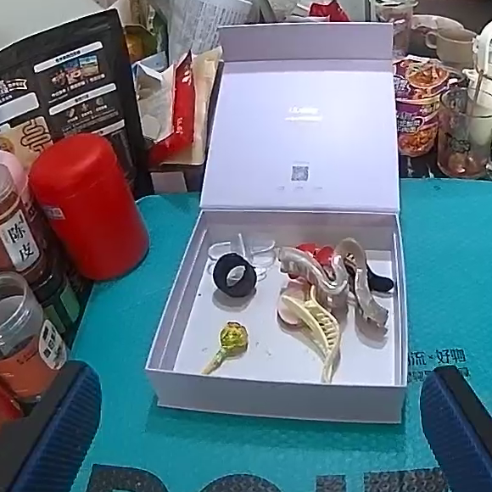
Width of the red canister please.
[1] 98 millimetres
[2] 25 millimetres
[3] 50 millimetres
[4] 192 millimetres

1

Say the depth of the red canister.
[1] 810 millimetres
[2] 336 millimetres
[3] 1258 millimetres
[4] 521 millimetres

4

